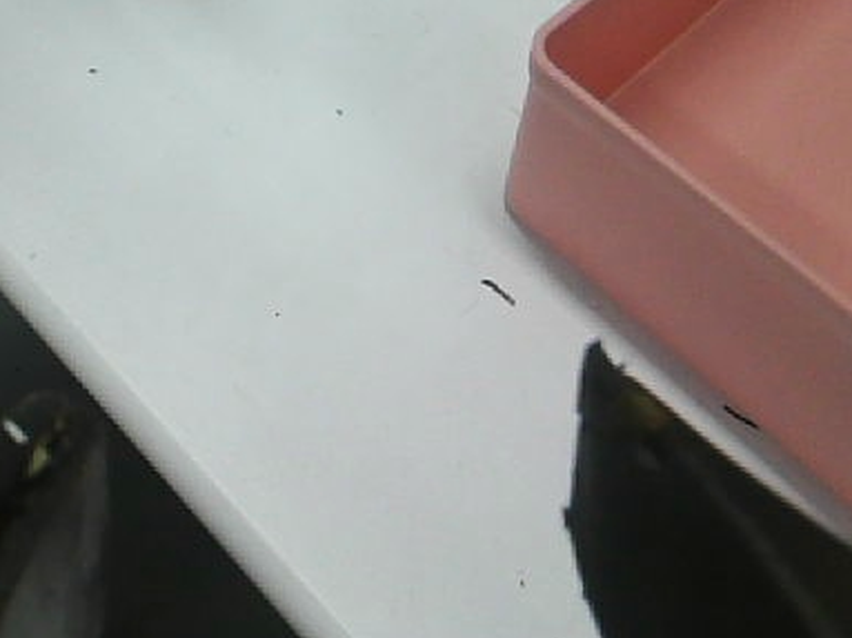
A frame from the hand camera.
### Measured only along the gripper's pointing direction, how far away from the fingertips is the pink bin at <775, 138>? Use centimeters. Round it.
About 34 centimeters

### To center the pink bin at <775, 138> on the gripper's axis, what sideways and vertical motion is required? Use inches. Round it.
Right by 7 inches and down by 3 inches

